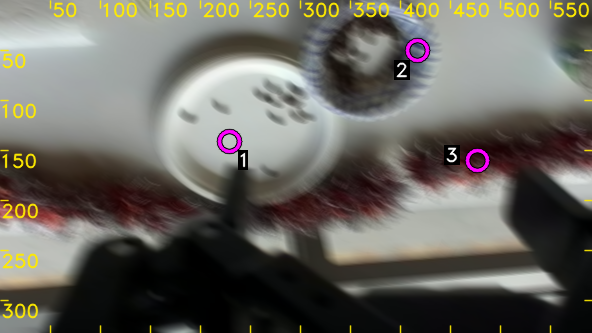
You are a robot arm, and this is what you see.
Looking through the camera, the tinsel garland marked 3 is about 649 millimeters away.
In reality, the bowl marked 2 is 148 millimeters wide.
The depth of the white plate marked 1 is 616 millimeters.
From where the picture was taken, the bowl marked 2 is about 555 millimeters away.
